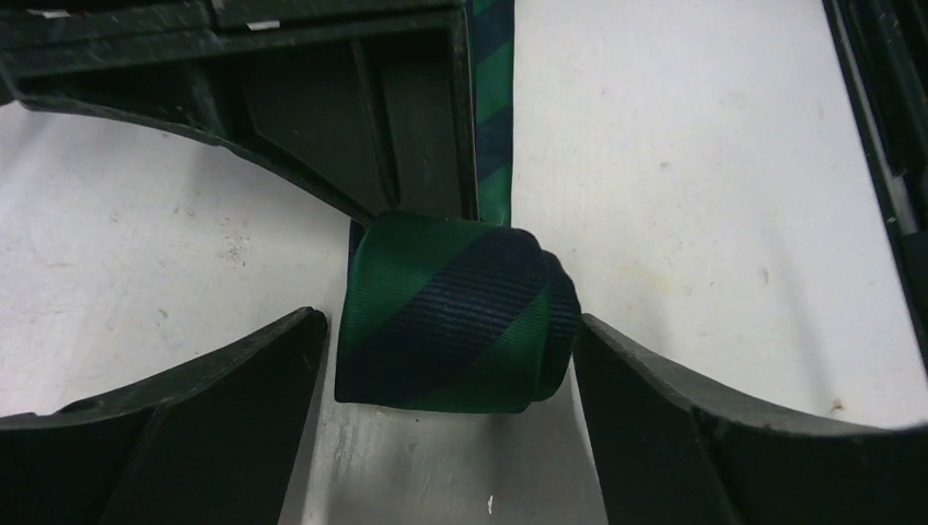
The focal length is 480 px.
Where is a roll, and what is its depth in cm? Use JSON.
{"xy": [454, 317], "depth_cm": 10.7}
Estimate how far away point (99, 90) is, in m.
0.105
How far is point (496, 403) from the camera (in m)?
0.115
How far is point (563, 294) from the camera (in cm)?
11.7
